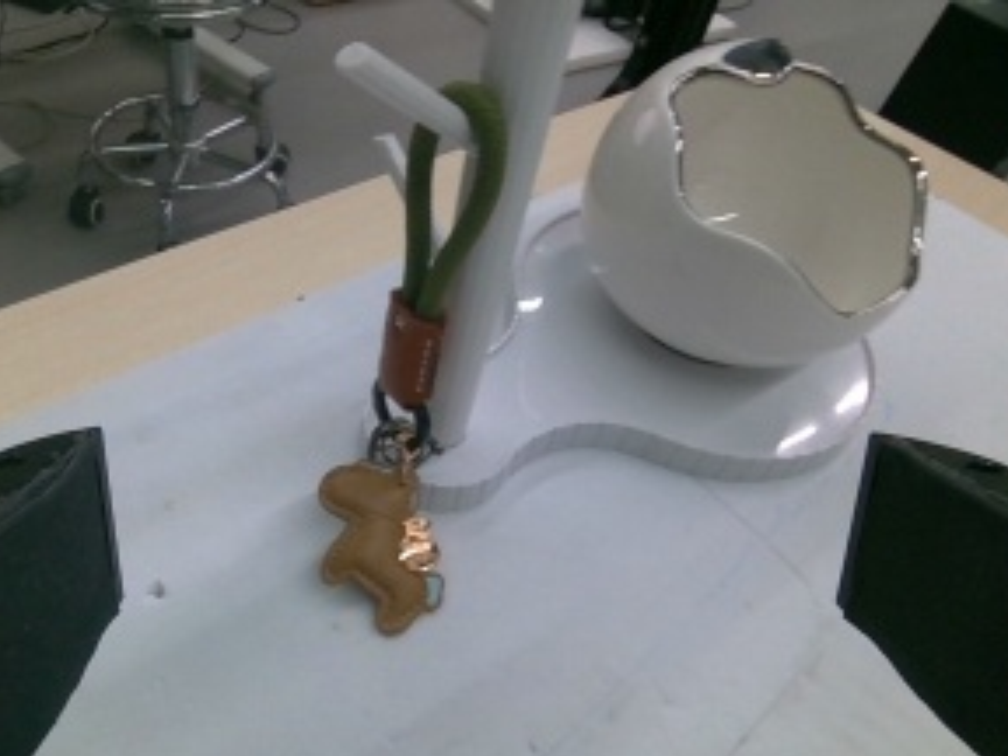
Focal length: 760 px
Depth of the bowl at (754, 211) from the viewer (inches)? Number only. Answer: 13.5
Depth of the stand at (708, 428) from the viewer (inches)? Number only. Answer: 11.9
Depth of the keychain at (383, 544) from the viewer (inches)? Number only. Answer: 9.8
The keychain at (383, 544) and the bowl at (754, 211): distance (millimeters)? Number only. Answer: 233
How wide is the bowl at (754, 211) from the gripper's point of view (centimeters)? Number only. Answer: 12.5
